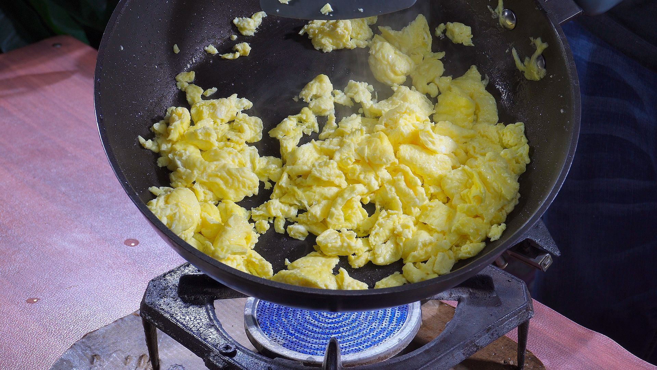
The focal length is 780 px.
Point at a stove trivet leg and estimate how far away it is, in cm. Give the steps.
Position in the image: (522, 343)
Endpoints: (519, 369), (525, 321)
Span in the image = sqrt((525 - 519)^2 + (369 - 321)^2) = 48 px
True span ≈ 3.1 cm
Depth = focal length * true span / span in the image = 780 * 3.1 / 48 = 50.4 cm
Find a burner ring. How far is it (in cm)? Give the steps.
Position in the image: (324, 326)
Endpoints: (246, 330), (414, 334)
Span in the image = sqrt((414 - 246)^2 + (334 - 330)^2) = 168 px
True span ≈ 10.9 cm
Depth = focal length * true span / span in the image = 780 * 10.9 / 168 = 50.6 cm
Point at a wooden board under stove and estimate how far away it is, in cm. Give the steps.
Position in the image: (232, 318)
Endpoints: (50, 369), (531, 353)
Span in the image = sqrt((531 - 50)^2 + (369 - 353)^2) = 481 px
True span ≈ 32.1 cm
Depth = focal length * true span / span in the image = 780 * 32.1 / 481 = 52.1 cm
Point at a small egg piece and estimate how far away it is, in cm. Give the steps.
Position in the image: (339, 33)
Endpoints: (299, 34), (373, 32)
Span in the image = sqrt((373 - 299)^2 + (34 - 32)^2) = 74 px
True span ≈ 5.6 cm
Depth = focal length * true span / span in the image = 780 * 5.6 / 74 = 59.0 cm
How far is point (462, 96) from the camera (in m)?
0.560
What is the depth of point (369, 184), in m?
0.527
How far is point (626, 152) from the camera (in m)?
0.681
